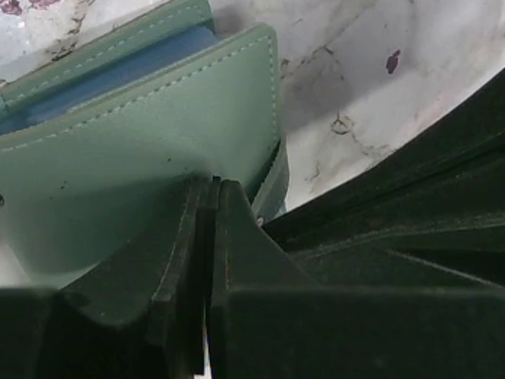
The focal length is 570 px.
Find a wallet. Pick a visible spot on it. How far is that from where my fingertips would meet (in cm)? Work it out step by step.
Where the fingertips would meet: pixel (210, 193), depth ≈ 14.9 cm
Wallet: pixel (81, 151), depth ≈ 12.5 cm
Forward = object depth - fingertip depth = 12.5 - 14.9 = -2.4 cm
Right of the fingertips ≈ -2.7 cm
Down from the fingertips ≈ -1.2 cm
Total distance = sqrt(forward^2 + right^2 + down^2) = sqrt((-2.4)^2 + (-2.7)^2 + (-1.2)^2) = 3.8 cm
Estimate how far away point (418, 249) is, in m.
0.146
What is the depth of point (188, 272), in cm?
8.4
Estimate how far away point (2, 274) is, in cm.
15.0
